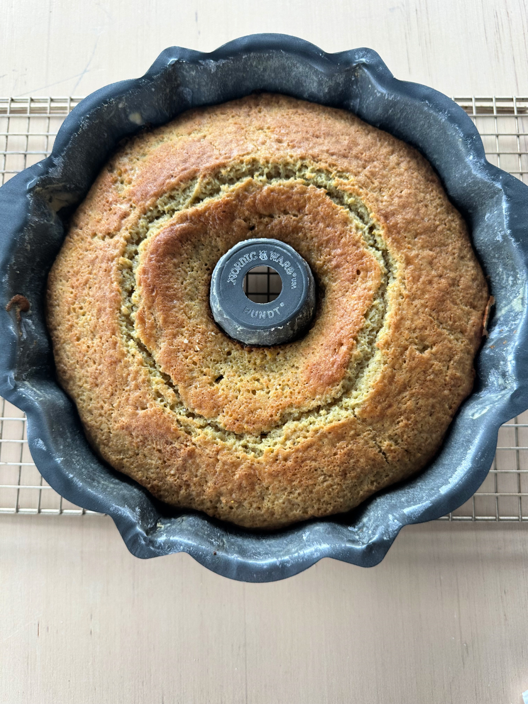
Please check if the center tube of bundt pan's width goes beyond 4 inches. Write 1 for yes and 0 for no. 0
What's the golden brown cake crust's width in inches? ~8.4 inches
